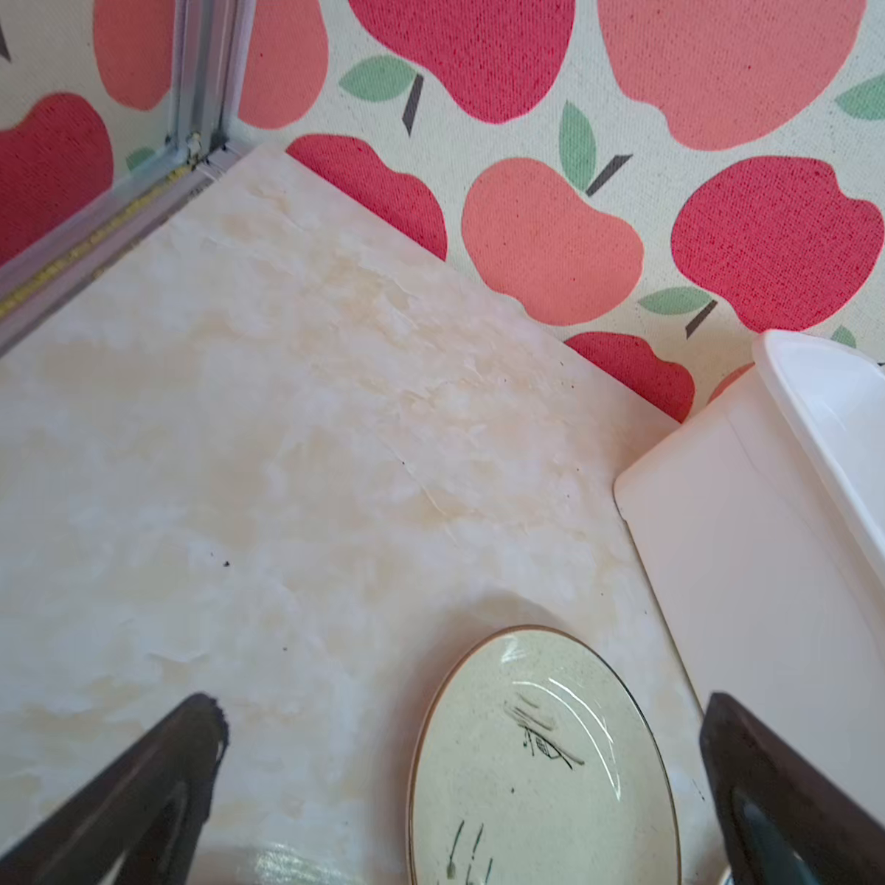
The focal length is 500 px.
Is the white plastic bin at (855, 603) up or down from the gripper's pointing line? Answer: In the end effector's frame, pointing straight at the white plastic bin at (855, 603) requires the gripper to move down.
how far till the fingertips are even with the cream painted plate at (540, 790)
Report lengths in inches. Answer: I'd say 4.4 in.
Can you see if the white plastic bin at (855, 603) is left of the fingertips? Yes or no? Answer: No
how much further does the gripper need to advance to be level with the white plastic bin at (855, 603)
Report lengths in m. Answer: 0.154 m.
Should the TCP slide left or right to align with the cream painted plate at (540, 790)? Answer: Right, that's it.
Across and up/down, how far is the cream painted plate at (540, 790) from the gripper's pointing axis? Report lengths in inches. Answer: It's 2.0 in to the right and 8.7 in down.
